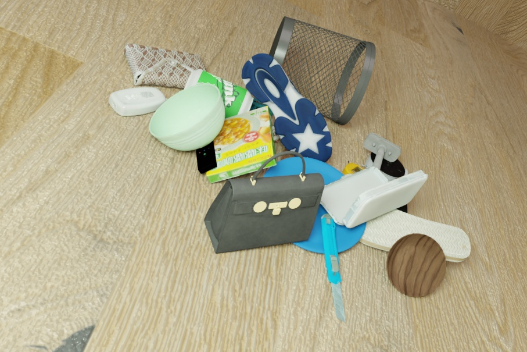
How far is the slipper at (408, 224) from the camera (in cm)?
109.7
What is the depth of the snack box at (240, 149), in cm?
104.6
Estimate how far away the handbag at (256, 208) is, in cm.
87.6
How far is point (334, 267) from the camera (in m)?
0.949
